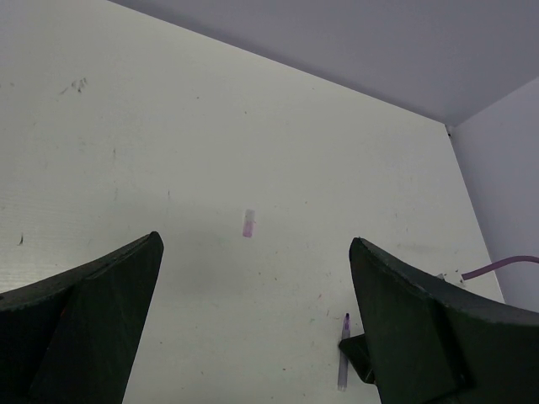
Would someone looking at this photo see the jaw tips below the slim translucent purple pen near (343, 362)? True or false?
false
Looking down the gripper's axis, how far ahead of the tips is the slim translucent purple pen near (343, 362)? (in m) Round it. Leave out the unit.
0.04
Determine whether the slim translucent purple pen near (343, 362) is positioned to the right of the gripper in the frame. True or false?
true
